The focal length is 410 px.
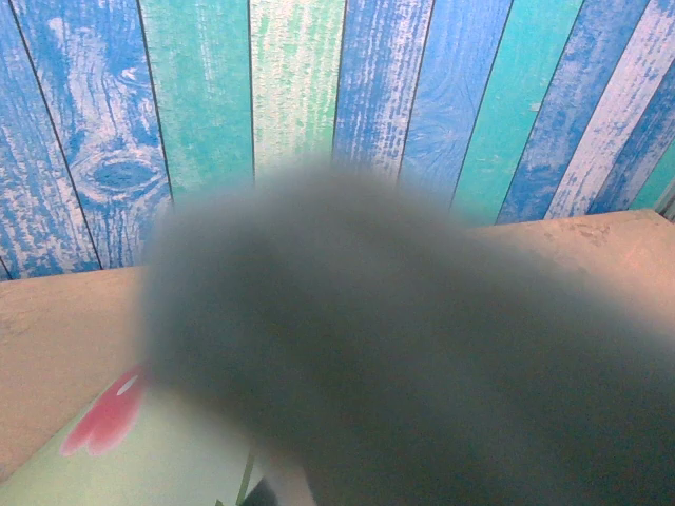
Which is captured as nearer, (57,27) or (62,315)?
(57,27)

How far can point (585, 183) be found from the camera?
26.12 inches

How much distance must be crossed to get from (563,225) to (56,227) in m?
0.707

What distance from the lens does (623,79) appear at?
556 millimetres

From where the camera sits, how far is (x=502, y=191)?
622mm

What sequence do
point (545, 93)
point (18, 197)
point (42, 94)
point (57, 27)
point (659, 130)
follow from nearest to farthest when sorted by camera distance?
point (57, 27) → point (42, 94) → point (18, 197) → point (545, 93) → point (659, 130)

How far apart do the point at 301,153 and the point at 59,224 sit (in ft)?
0.926

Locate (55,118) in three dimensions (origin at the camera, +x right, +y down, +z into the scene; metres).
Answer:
(-0.273, -0.130, 0.391)

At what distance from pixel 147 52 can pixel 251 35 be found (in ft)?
0.324

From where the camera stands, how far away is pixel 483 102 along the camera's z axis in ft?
1.699

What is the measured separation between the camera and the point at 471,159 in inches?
22.38

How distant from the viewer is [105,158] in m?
0.427

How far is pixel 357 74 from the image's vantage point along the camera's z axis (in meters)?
0.451

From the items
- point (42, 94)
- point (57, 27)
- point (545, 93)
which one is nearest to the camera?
point (57, 27)

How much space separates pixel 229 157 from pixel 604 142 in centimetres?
55.2

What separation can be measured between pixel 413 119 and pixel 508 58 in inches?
5.21

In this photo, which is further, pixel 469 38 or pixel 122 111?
pixel 469 38

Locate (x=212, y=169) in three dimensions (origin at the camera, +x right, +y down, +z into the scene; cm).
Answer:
(-14.5, -9.6, 47.0)

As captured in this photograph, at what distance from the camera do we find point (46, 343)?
40.1cm

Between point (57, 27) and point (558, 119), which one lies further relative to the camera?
point (558, 119)

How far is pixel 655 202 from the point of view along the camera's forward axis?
0.749 metres

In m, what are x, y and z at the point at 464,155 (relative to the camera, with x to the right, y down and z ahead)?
(0.170, -0.134, 0.560)

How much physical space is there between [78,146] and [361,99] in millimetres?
302
